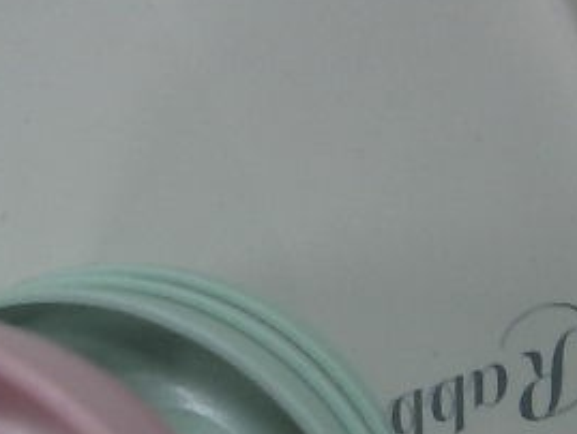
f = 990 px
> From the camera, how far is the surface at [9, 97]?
28.1 cm
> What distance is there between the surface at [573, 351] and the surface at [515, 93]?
6.6 cm
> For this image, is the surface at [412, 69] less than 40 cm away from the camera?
yes
